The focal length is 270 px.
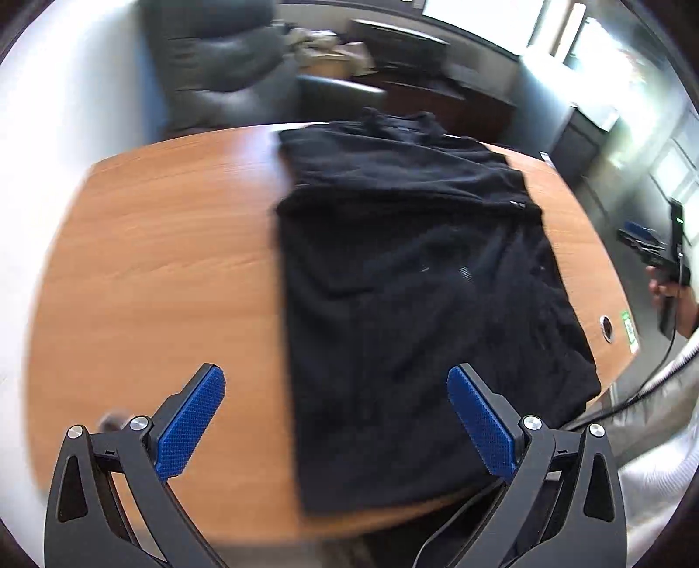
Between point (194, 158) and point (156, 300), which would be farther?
point (194, 158)

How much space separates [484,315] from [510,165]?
0.435 meters

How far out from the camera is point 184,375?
24.0 centimetres

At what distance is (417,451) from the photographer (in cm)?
23.5

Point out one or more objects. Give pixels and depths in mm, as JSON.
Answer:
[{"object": "jacket", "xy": [406, 297], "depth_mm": 309}]

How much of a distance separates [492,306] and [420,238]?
0.134 meters

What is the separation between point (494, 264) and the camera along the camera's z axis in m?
0.346

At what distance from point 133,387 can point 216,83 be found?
0.942 metres

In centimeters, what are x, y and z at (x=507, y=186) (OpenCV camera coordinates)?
(32.3, -19.7, 41.5)

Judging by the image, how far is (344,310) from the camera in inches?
11.64

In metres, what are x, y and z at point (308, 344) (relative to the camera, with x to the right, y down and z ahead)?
(-0.031, 0.057, 0.276)

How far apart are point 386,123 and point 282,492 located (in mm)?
627

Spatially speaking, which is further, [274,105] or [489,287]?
[274,105]

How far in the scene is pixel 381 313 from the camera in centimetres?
29.8

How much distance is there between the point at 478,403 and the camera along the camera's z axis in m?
0.080

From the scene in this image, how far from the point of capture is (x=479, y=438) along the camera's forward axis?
7.6 cm

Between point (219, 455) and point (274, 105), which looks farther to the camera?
point (274, 105)

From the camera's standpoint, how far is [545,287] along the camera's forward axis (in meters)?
0.346
